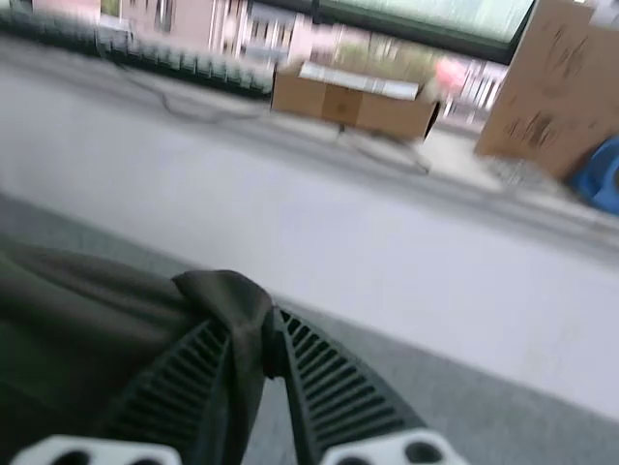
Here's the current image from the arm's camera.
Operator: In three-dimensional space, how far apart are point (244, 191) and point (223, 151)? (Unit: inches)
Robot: 2.2
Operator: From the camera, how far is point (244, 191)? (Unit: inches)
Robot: 22.4
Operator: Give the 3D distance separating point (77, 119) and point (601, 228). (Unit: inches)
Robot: 25.3
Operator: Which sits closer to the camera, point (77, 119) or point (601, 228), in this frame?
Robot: point (601, 228)
